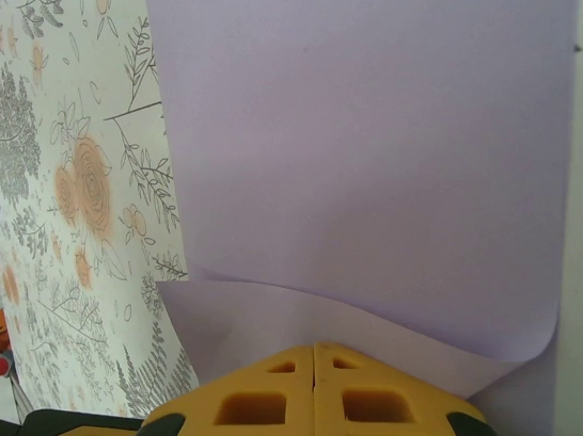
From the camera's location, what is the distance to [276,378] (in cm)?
7.5

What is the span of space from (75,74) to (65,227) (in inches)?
3.54

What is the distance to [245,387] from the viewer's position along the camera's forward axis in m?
0.073

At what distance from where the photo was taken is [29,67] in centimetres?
22.4

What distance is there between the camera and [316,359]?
8.3 cm

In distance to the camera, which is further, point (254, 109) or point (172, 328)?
point (172, 328)

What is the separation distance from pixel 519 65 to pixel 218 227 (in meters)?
0.084

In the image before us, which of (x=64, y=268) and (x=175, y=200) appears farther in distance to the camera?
(x=64, y=268)

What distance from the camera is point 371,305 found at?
3.22 inches

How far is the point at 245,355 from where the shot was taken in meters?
0.117

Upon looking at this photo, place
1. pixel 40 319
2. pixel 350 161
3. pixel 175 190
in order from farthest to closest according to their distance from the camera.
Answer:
1. pixel 40 319
2. pixel 175 190
3. pixel 350 161

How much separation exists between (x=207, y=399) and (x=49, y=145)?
20.2 centimetres

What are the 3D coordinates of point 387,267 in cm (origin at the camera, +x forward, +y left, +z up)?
(7.7, -1.8, -0.9)

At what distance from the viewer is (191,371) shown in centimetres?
14.8

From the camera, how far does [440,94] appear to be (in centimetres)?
6.3

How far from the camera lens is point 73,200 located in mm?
212

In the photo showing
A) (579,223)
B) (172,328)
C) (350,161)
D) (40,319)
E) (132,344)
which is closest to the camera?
(579,223)

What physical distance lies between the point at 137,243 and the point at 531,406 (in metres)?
0.139

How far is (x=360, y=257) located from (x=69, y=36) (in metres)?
0.160

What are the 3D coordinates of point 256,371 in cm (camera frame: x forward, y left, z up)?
(7.9, 0.6, -2.9)

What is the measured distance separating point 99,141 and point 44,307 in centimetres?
20.3

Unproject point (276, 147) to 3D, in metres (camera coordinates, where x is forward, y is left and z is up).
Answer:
(0.093, 0.003, 0.016)

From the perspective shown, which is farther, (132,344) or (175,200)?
(132,344)
